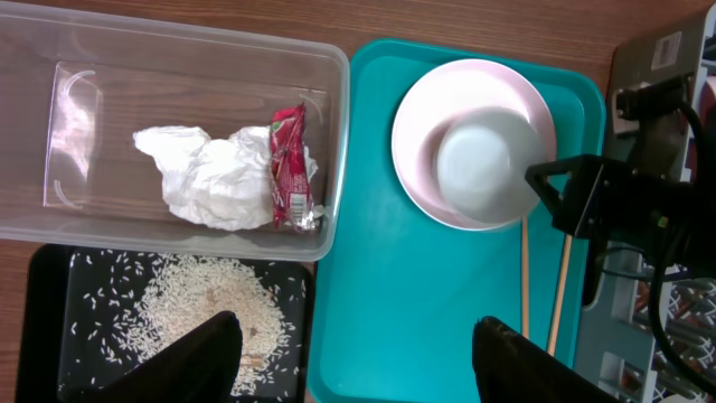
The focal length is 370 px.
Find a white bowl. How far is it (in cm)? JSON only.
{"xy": [493, 144], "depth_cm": 41.7}
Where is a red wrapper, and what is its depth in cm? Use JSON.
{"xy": [292, 199], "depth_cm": 36.2}
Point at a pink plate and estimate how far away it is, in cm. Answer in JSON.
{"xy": [471, 84], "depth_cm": 40.6}
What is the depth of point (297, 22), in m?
0.402
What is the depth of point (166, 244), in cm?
30.6
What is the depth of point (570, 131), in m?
0.430
